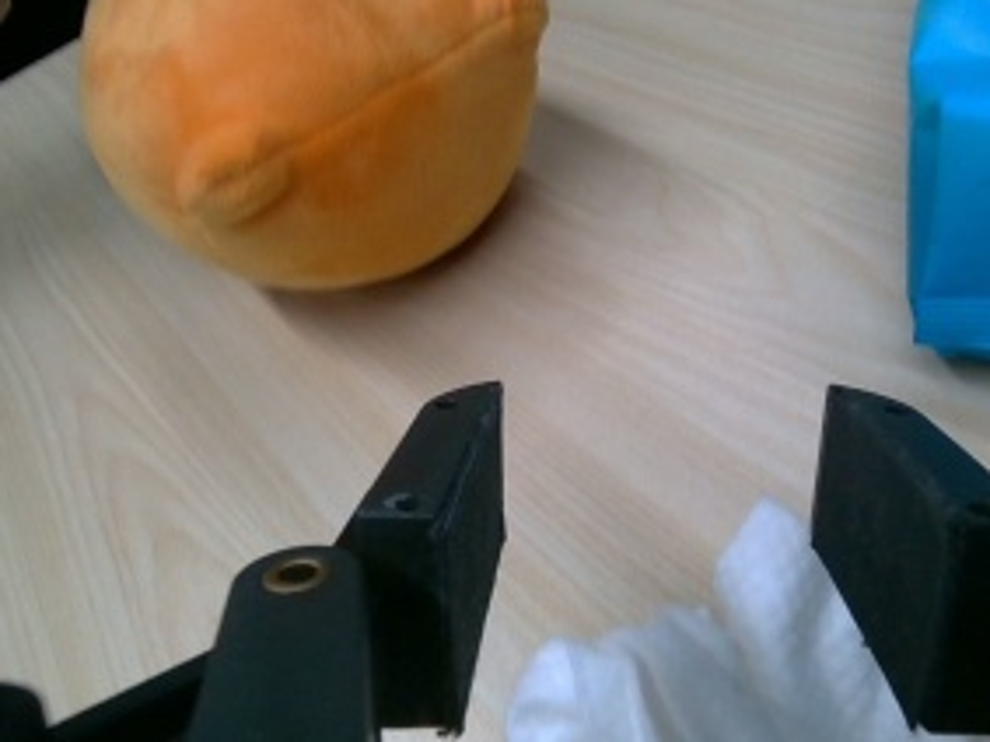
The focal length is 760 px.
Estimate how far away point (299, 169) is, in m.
0.191
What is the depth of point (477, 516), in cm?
8.6
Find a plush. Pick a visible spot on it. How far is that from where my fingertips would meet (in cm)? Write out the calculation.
Where the fingertips would meet: pixel (647, 429), depth ≈ 11.2 cm
Plush: pixel (313, 92), depth ≈ 18.6 cm
Forward = object depth − fingertip depth = 18.6 − 11.2 = 7.4 cm
Right of the fingertips ≈ -7.6 cm
Down from the fingertips ≈ -7.8 cm
Distance = √(forward² + right² + down²) = √(7.4² + (-7.6)² + (-7.8)²) = 13.2 cm
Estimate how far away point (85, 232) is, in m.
0.332
